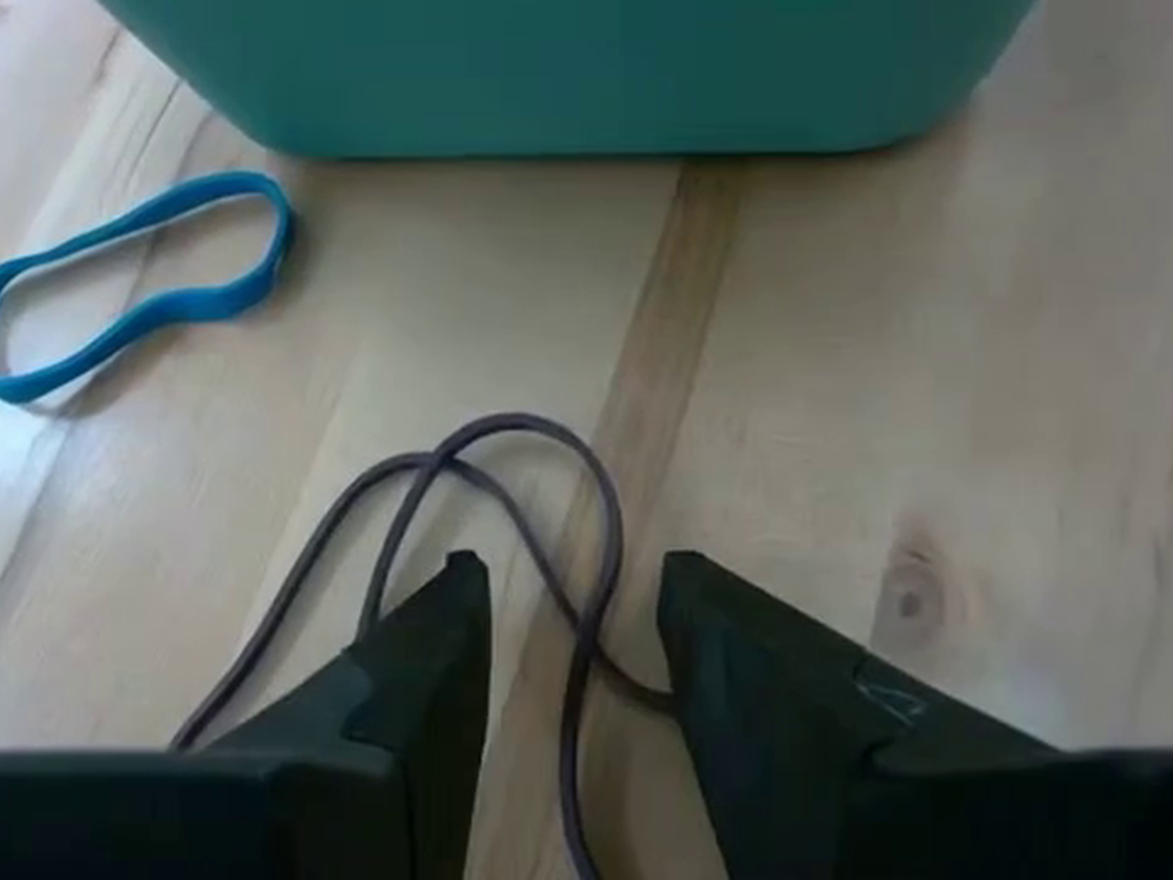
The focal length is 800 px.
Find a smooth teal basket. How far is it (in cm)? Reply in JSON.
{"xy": [345, 77], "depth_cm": 11.8}
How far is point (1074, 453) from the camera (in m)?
0.10
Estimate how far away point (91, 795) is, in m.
0.04
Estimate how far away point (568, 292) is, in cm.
13.1
